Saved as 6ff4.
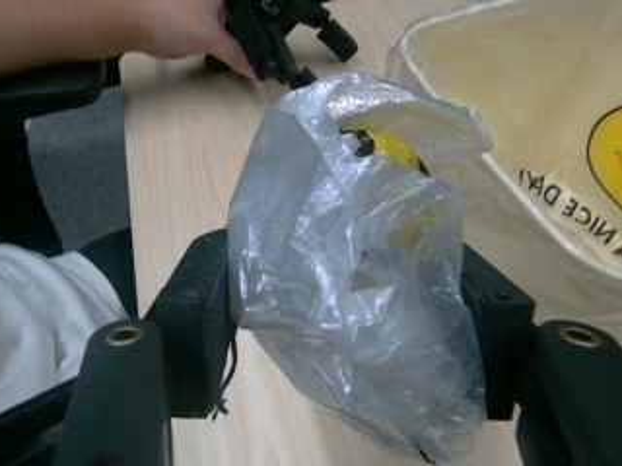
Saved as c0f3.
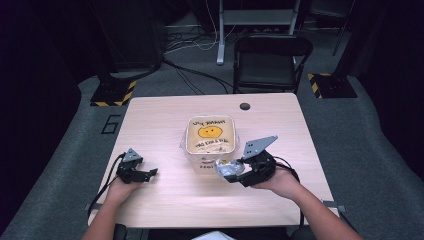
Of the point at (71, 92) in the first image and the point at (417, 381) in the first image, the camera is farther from the point at (71, 92) in the first image.
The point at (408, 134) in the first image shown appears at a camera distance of 9.7 centimetres.
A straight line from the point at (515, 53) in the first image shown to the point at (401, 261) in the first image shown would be 21.9 centimetres long.
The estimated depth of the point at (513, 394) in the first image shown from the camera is 7.8 centimetres.
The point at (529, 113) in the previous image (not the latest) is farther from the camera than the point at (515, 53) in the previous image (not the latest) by 4.0 centimetres.
